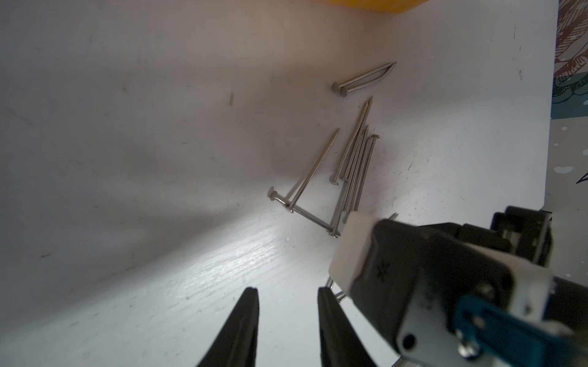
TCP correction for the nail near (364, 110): 0.063 meters to the right, 0.058 meters up
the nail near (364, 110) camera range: 0.176 meters
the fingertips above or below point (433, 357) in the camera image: above
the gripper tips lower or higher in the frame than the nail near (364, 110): lower
